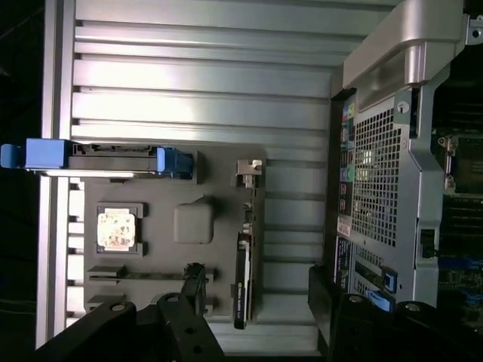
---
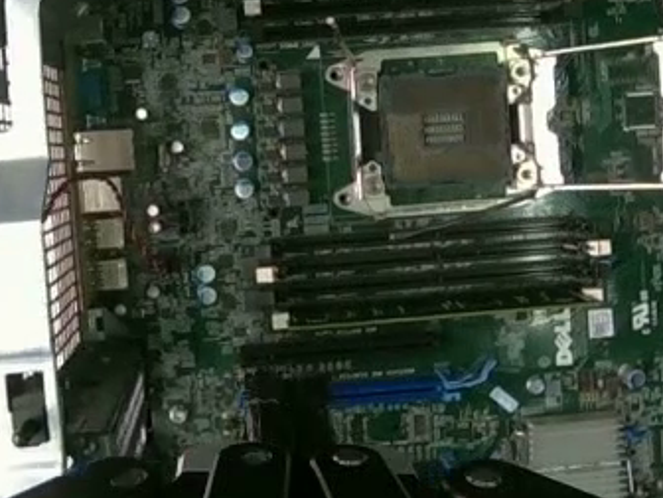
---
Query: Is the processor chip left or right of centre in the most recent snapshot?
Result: right
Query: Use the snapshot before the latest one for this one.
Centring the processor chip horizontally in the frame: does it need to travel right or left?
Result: right
